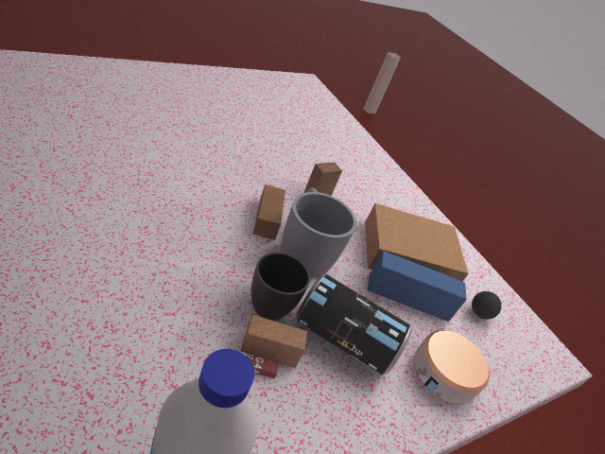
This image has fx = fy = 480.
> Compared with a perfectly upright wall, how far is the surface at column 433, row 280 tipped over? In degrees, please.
Approx. 89°.
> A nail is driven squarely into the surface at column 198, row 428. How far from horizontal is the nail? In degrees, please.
Approx. 25°.
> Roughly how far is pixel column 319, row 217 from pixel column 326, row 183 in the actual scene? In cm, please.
Approx. 10 cm.
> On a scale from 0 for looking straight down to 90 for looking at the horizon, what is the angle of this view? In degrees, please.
Approx. 52°.
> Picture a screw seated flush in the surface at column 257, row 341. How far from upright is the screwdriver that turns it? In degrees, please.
Approx. 89°.
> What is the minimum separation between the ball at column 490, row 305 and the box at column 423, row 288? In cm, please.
Approx. 3 cm.
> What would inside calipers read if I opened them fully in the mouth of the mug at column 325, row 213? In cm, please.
Approx. 8 cm.
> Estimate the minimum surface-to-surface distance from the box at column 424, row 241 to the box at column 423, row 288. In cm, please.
Approx. 1 cm.
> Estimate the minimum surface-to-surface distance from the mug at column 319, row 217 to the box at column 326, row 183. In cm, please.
Approx. 5 cm.
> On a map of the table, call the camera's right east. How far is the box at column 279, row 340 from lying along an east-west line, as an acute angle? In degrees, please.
Approx. 7°.
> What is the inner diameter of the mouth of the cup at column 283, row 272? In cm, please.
Approx. 6 cm.
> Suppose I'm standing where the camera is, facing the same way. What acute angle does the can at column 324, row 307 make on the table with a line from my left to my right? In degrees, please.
Approx. 27°.
